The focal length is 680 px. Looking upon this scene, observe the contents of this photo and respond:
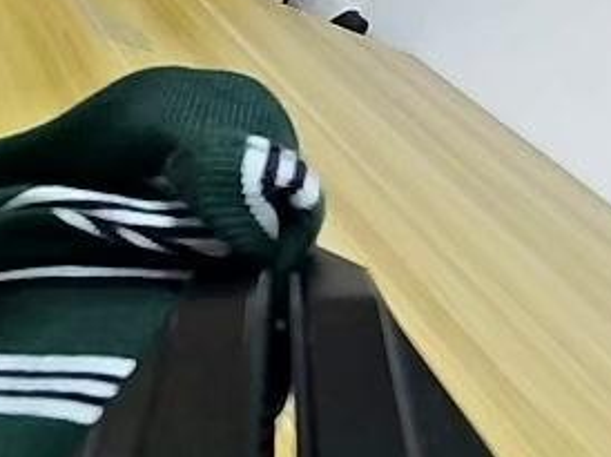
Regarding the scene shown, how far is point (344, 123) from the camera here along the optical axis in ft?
1.967

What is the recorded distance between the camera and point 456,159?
658 millimetres

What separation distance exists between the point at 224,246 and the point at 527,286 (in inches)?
16.77

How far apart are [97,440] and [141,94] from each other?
0.051m

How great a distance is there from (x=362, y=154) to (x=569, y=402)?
0.836 feet

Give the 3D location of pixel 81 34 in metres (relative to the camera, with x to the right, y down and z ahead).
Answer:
(-0.164, -0.142, 0.485)

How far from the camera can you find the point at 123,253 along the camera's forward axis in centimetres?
9.7

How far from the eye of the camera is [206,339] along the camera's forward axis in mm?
72

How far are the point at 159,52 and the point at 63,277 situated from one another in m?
0.472

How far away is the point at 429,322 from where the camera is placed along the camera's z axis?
1.236ft

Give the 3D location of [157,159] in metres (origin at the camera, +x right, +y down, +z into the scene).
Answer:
(-0.020, -0.009, 0.091)

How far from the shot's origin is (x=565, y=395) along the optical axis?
1.237 feet

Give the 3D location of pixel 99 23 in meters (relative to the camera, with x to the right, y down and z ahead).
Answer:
(-0.164, -0.163, 0.527)

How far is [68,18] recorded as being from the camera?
1.635 feet

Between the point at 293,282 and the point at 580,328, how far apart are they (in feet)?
1.379

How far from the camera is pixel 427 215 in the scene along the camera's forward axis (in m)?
0.508

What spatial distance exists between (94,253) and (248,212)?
0.091 feet

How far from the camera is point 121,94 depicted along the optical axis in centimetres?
9.8
